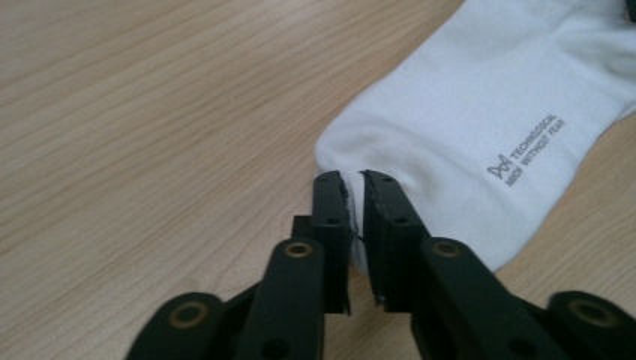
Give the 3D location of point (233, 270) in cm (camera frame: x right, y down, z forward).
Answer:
(-3.1, 3.3, 11.8)

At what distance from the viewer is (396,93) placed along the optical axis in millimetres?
127

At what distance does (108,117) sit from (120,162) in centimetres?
2.4

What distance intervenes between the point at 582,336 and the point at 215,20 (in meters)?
0.181

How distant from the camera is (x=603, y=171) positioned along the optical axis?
5.36 inches

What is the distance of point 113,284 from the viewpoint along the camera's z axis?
4.55 inches

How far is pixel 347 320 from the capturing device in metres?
0.113

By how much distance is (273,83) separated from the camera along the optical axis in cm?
15.0

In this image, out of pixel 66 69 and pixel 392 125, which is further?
pixel 66 69

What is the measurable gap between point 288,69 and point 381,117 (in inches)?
2.29

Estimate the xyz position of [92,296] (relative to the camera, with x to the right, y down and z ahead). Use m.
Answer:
(-0.080, 0.041, 0.114)

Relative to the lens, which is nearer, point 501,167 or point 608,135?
point 501,167

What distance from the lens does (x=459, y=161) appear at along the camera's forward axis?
0.111 m

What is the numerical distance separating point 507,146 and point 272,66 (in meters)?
0.106

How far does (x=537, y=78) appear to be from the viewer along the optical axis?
138 mm

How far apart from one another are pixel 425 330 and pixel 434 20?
157mm

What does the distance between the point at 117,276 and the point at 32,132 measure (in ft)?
0.252

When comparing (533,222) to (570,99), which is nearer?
(533,222)

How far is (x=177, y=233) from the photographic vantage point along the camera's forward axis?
0.404 ft

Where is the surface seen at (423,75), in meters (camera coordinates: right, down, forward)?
(0.044, -0.043, 0.134)

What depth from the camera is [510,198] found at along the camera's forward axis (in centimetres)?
10.6
